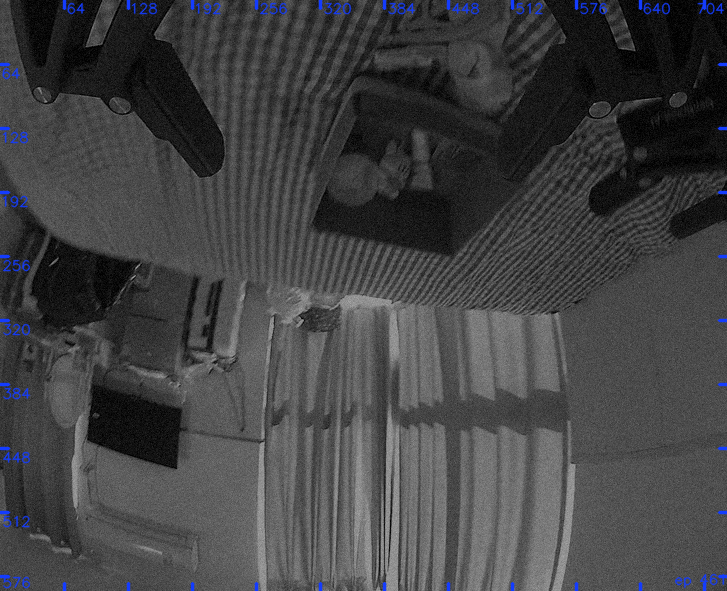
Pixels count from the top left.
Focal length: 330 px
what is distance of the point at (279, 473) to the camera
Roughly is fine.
204 cm.
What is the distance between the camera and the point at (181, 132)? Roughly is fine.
7 cm.
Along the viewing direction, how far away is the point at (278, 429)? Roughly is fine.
216 cm.
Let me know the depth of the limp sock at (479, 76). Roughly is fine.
25 cm.
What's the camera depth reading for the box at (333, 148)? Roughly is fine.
32 cm.
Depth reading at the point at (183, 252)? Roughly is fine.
60 cm.
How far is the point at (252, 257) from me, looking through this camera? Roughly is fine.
62 cm.
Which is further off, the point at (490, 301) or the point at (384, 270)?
The point at (490, 301).
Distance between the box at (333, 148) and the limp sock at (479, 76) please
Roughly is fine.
17 cm.
